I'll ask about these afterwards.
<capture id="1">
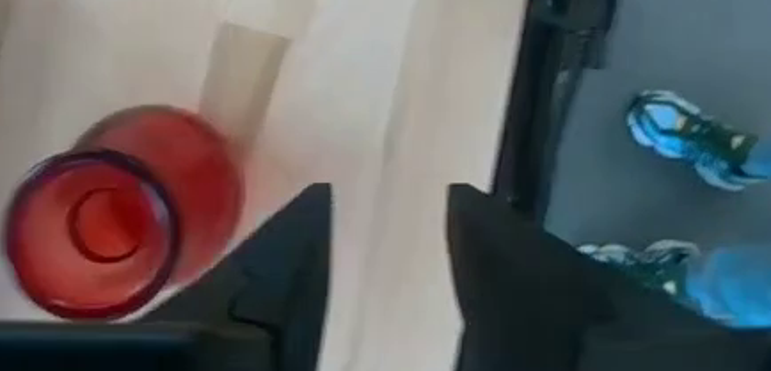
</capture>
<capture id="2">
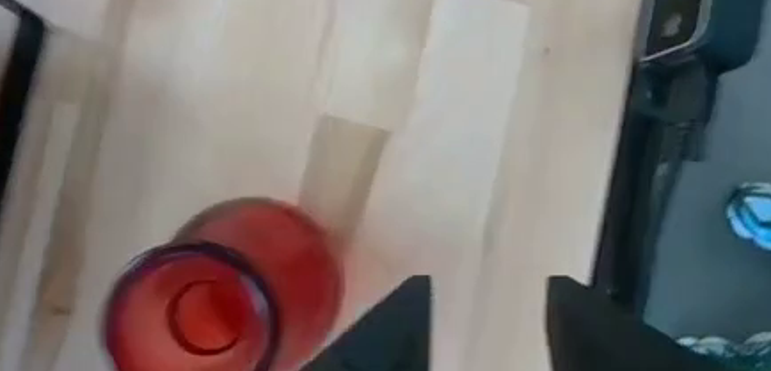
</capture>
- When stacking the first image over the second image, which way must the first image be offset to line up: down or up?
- down
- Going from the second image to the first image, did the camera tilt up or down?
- down
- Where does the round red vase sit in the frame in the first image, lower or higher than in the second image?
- higher
